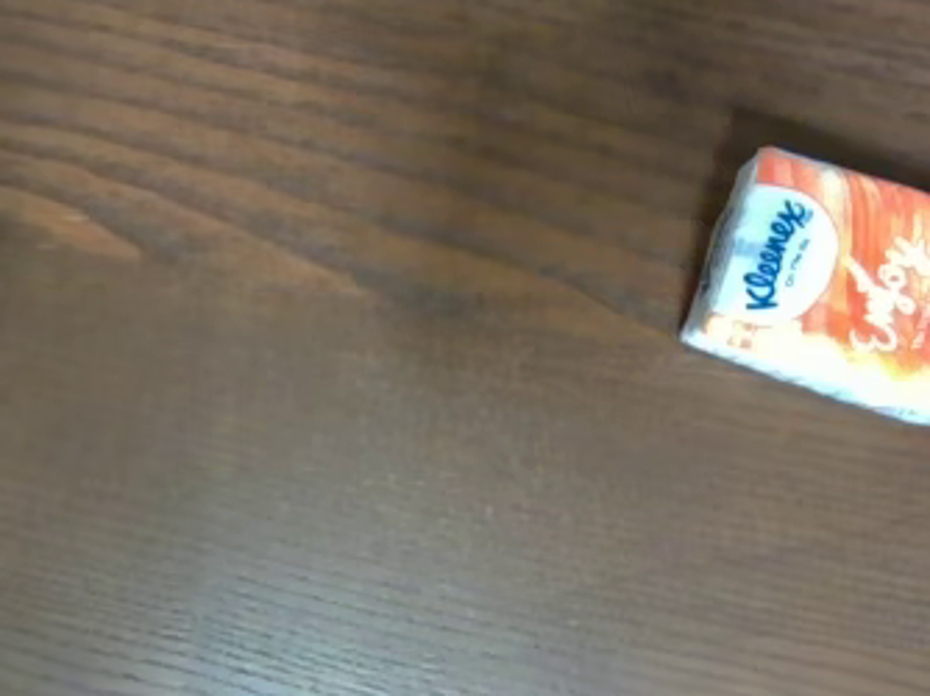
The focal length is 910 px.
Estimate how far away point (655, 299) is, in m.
0.264
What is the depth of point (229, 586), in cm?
27.8
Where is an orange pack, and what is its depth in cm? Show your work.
Location: (867, 279)
Edges: (830, 392), (895, 185)
Size in the image = sqrt((895 - 830)^2 + (392 - 185)^2) = 217 px
Physical size ≈ 5.5 cm
Distance from the camera = focal length * physical size / size in the image = 910 * 5.5 / 217 = 23.1 cm
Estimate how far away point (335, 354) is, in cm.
27.4
